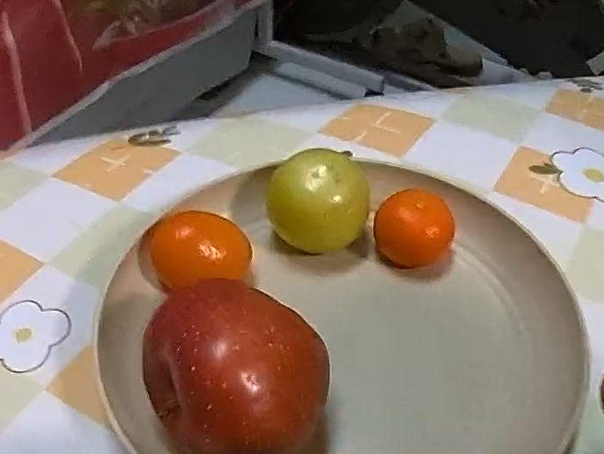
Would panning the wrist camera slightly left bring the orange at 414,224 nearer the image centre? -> no
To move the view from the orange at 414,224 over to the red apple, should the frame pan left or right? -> left
